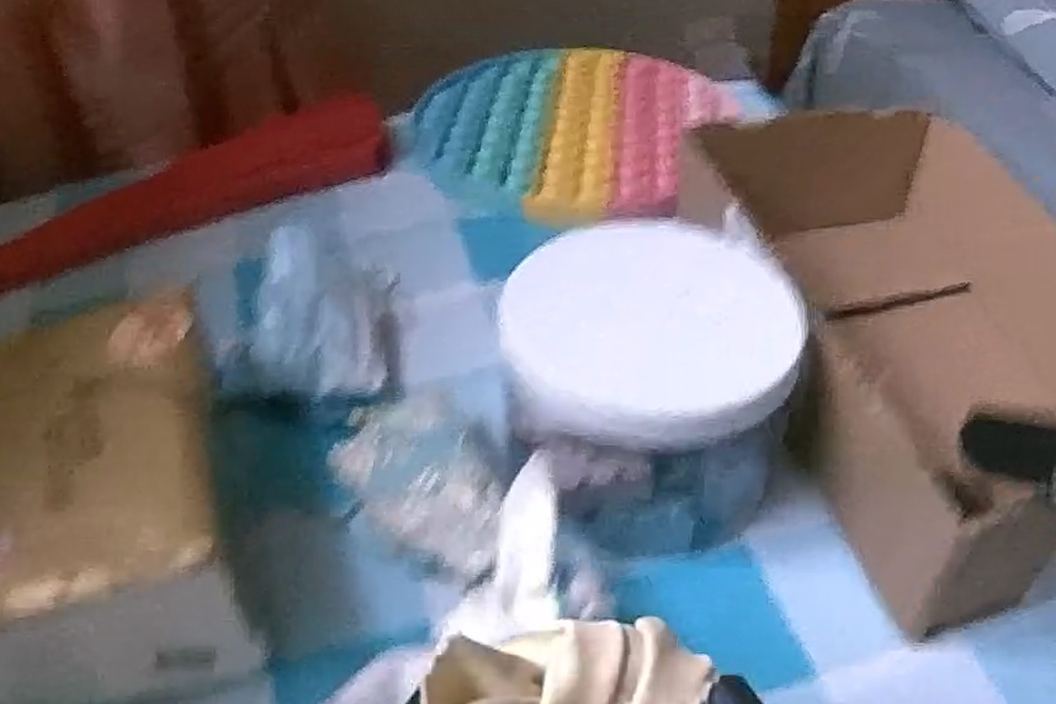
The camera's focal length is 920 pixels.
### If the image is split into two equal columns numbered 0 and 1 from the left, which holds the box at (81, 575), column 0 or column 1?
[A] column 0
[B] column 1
[A]

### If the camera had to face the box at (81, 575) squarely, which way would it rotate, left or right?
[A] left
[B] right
[A]

